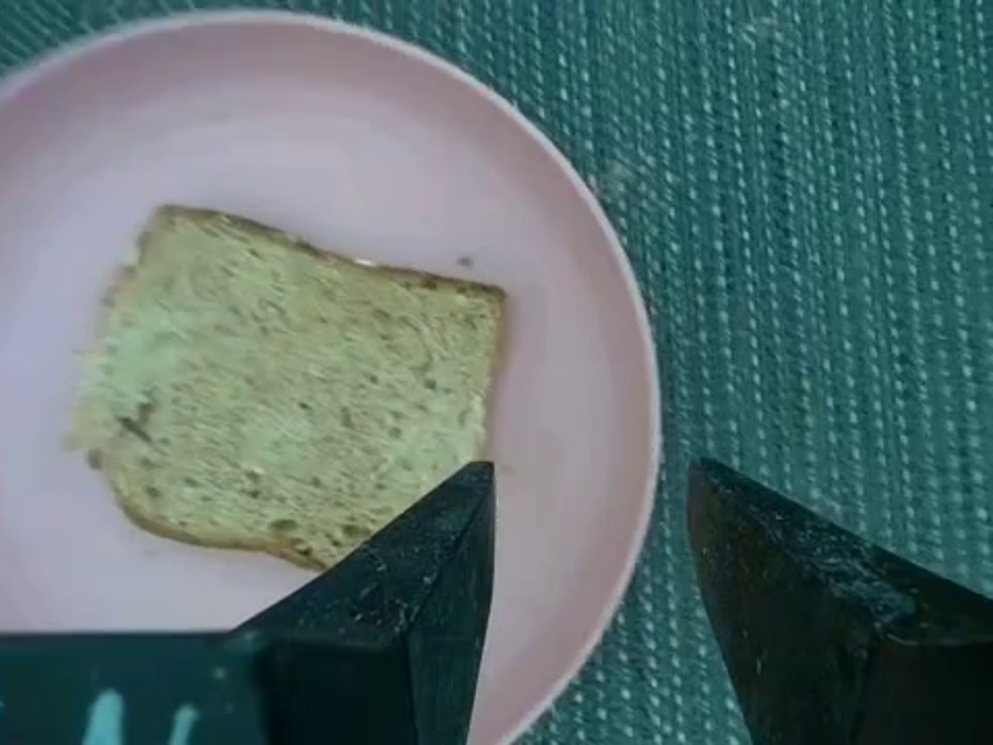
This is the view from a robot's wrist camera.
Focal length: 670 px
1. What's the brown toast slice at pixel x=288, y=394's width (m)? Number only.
0.112
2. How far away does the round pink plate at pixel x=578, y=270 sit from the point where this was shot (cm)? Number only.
18.2
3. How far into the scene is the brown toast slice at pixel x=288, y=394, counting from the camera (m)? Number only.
0.184
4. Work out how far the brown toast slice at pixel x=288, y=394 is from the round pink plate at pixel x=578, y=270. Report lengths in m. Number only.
0.087
